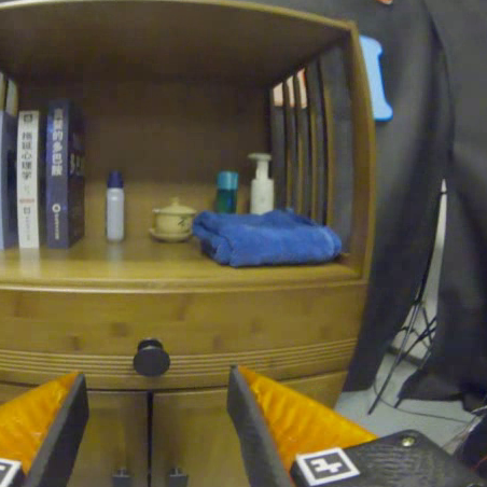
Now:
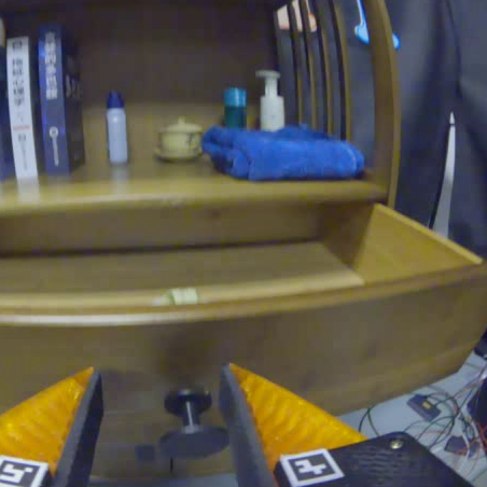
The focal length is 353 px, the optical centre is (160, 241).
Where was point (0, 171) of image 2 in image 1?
[5, 241]
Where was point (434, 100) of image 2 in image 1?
[424, 170]
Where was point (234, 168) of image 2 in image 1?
[217, 254]
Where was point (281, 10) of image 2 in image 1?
[276, 86]
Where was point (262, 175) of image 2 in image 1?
[242, 261]
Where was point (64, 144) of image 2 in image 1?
[65, 221]
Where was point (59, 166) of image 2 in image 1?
[59, 240]
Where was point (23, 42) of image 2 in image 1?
[33, 116]
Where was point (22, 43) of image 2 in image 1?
[32, 117]
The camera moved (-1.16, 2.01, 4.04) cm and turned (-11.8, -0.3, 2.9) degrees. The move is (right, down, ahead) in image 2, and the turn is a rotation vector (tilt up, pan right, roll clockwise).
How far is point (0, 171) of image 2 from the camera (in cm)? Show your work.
Match in image 1: (5, 241)
Lens distortion: too large to triangulate
Depth ≈ 47.4 cm
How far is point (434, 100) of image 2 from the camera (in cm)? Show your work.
Match in image 1: (424, 170)
Lens distortion: too large to triangulate
Depth ≈ 71.7 cm
